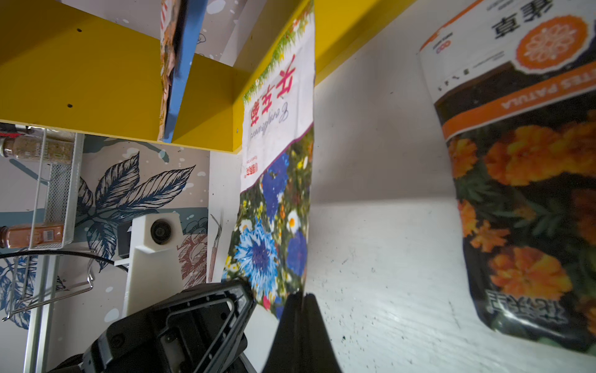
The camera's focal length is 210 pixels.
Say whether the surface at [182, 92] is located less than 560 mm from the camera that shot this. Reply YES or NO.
YES.
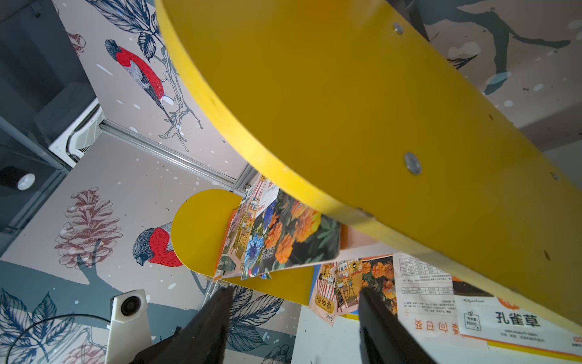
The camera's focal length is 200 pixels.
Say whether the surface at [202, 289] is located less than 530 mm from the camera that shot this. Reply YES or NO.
NO.
